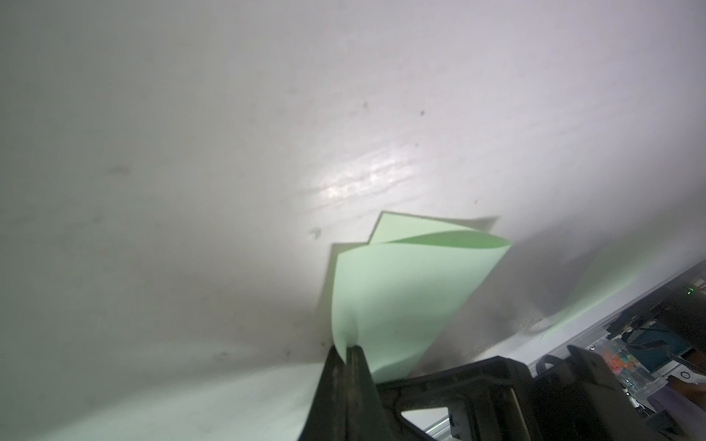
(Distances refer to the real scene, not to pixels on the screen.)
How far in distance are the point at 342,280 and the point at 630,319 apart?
1.784 ft

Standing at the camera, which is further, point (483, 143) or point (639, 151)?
point (639, 151)

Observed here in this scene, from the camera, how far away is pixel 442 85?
0.164ft

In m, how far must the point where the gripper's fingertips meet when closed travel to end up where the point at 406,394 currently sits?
0.07

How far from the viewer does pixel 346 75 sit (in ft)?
0.14

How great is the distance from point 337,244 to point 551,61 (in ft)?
0.21

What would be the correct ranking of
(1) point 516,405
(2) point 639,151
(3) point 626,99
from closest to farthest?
(3) point 626,99 < (2) point 639,151 < (1) point 516,405

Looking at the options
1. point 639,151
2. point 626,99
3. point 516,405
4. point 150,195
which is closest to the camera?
point 150,195

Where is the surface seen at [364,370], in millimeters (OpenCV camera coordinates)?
(5, 46, 79)

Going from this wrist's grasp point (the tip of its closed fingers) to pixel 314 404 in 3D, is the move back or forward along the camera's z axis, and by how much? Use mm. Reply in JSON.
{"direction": "back", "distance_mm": 29}

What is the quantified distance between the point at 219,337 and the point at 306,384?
0.174 feet

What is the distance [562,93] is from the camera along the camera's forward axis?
6.3 centimetres

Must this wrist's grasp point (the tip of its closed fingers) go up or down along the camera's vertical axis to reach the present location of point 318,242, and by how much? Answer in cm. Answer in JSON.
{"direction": "up", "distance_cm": 4.4}

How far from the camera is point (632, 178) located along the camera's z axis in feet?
0.35

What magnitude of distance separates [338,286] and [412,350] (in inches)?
3.08

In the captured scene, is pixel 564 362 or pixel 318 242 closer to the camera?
pixel 318 242

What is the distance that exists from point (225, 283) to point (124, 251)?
0.068 ft

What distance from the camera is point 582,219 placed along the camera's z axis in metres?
0.11

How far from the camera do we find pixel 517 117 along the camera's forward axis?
61mm

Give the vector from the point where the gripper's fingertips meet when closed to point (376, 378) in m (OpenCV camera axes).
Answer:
(0.015, 0.031, 0.038)

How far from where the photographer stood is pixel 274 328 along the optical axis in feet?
0.26

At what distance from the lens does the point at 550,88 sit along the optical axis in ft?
0.20

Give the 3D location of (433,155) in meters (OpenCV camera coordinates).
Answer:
(0.020, -0.014, 0.059)

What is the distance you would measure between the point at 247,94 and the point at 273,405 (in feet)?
0.37

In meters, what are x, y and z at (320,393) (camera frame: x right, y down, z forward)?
(-0.008, 0.047, 0.069)

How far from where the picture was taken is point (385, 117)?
0.05 meters

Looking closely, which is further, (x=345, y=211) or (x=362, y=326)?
(x=362, y=326)
